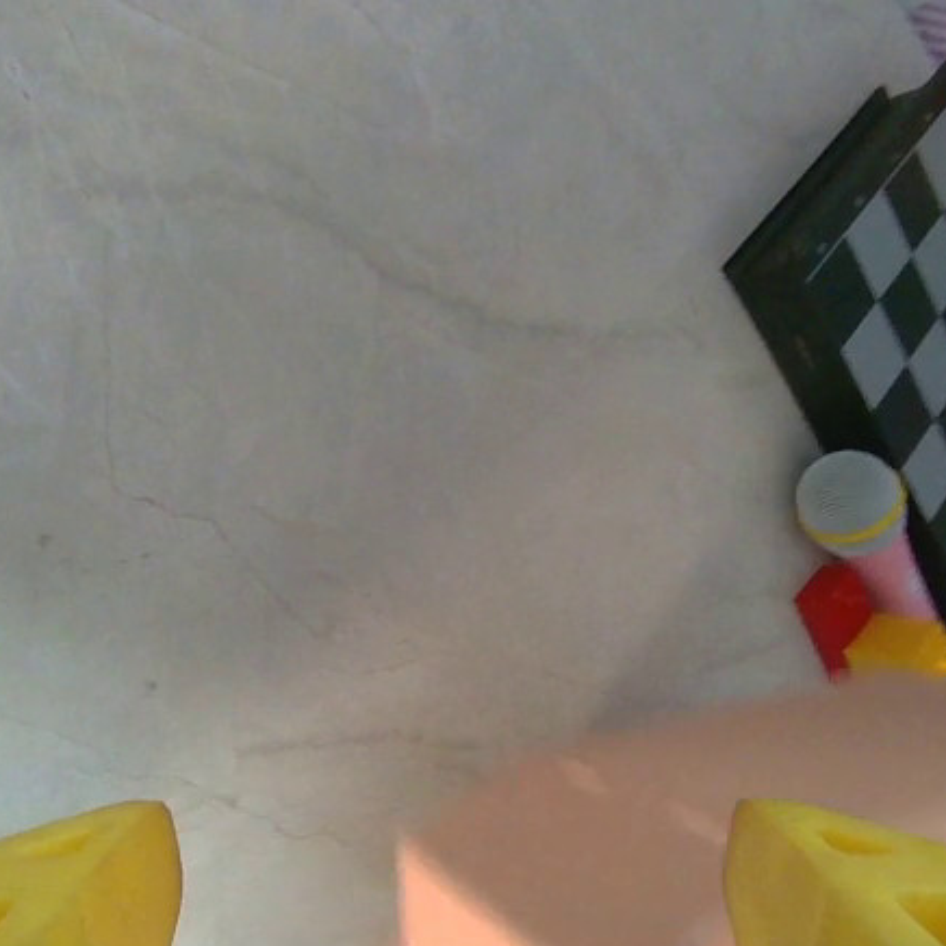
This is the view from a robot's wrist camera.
Camera view: the toy microphone near x=860, y=521 left or right of the gripper?
Answer:
right
from the fingertips, is the red block near x=827, y=610 under 95 cm away
Answer yes or no.
Answer:
yes
Is the toy microphone near x=860, y=521 beyond where the jaws end up after a 20 cm advance along their pointing direction? Answer yes or no.
Answer:
yes
In which direction and by how much should the end effector translate sideways to align with the yellow block near x=903, y=643 (cm)? Positive means left.
Answer:
-23.9
